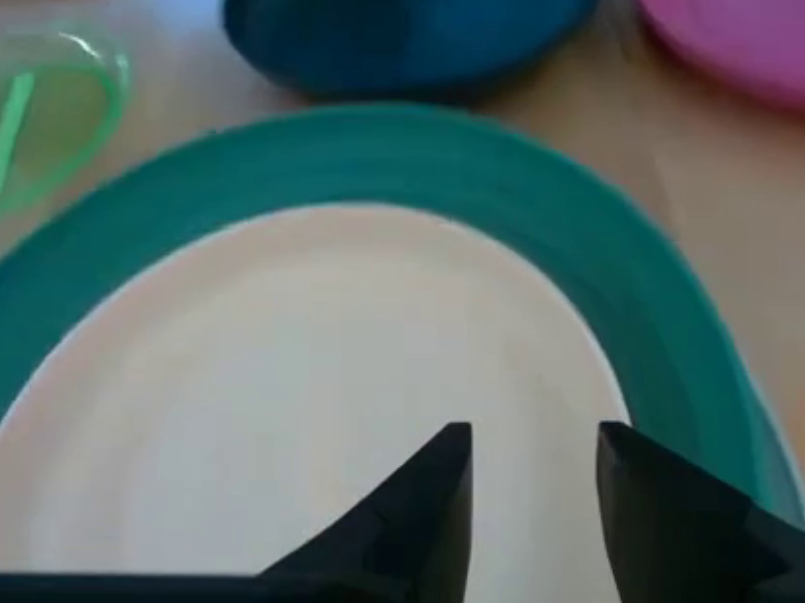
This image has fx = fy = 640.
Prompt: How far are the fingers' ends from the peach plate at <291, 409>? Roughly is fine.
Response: Around 5 inches.

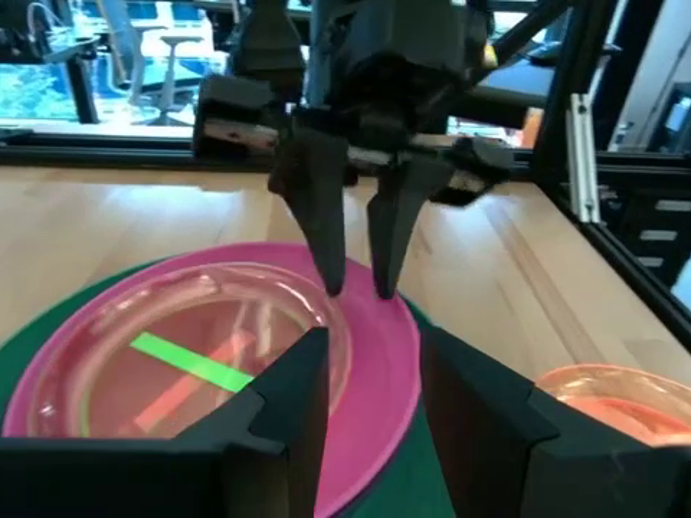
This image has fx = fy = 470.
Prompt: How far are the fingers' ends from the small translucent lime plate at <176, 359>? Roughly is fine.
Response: Around 7 inches.

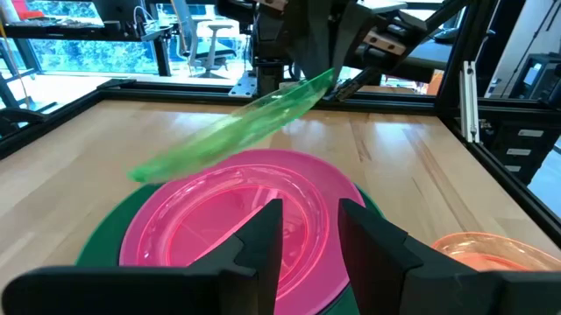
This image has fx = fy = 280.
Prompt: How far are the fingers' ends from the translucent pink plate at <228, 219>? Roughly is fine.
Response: Around 7 inches.

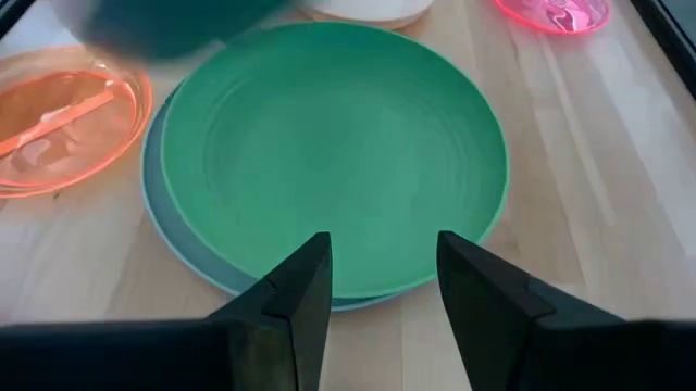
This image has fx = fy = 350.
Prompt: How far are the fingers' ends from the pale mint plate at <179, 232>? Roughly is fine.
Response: Around 7 inches.

